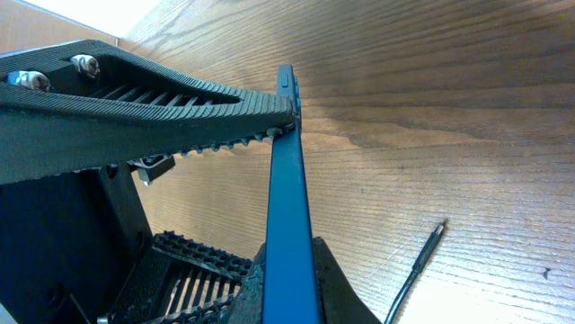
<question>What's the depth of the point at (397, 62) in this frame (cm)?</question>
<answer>~23.8 centimetres</answer>
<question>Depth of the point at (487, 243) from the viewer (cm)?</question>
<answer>~18.1 centimetres</answer>
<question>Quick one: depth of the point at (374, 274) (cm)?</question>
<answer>~22.9 centimetres</answer>
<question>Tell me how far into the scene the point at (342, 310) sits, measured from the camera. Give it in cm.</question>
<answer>~6.1 centimetres</answer>
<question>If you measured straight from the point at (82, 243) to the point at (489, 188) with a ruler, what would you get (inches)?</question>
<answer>~8.6 inches</answer>
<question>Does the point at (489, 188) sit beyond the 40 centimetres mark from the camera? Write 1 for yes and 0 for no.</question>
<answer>0</answer>
